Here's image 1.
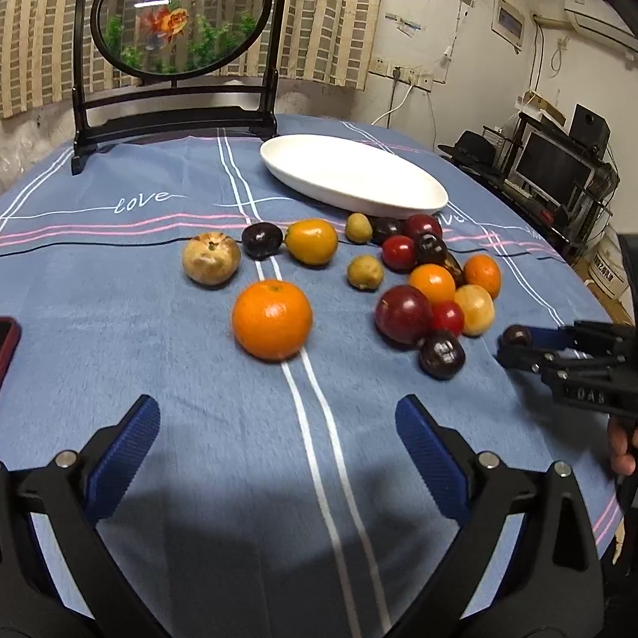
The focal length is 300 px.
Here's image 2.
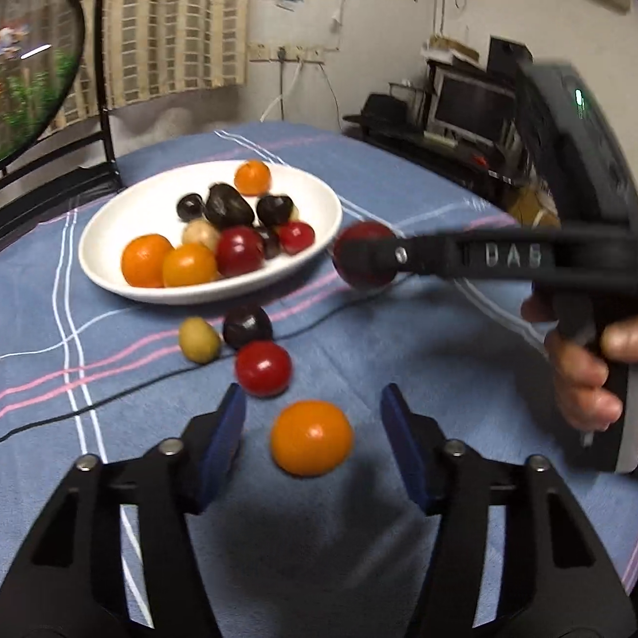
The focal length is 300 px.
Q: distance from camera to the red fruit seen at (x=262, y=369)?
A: 15.3 cm
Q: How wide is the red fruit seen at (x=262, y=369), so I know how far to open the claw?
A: 3.1 cm
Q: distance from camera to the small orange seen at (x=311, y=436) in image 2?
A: 12.2 cm
